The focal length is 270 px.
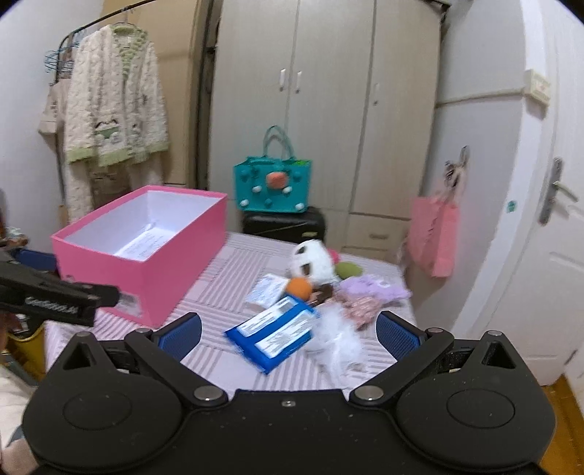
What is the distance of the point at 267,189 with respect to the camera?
1.071m

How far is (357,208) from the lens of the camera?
1304 millimetres

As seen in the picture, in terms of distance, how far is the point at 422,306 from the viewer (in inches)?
43.72

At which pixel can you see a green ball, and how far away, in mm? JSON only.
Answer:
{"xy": [348, 269], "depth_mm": 471}

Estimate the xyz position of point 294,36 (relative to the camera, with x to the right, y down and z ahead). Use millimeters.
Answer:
(25, -959, 919)

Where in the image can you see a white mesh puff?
(337,341)

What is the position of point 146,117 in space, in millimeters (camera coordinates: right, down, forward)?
(-666, -633, 1031)

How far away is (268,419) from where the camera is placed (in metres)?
0.048

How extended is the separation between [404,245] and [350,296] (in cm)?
103.0

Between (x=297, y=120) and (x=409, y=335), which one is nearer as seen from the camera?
(x=409, y=335)

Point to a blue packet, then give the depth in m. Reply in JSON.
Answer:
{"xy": [274, 334], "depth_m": 0.333}

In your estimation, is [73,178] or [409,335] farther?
[73,178]

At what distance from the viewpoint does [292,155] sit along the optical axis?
1172mm

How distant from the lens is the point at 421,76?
0.976 m

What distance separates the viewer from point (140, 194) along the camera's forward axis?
1.728ft

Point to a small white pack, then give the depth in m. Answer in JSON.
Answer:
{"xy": [266, 290], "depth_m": 0.412}

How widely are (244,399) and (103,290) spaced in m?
0.174

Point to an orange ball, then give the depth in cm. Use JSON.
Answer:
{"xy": [299, 287], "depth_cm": 40.8}

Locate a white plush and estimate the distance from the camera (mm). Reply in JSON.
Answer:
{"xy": [313, 259], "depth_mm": 436}

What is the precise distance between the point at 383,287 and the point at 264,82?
1045 mm

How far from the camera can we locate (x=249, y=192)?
3.543 ft

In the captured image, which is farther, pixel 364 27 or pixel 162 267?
pixel 364 27

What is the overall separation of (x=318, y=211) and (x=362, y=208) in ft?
0.834
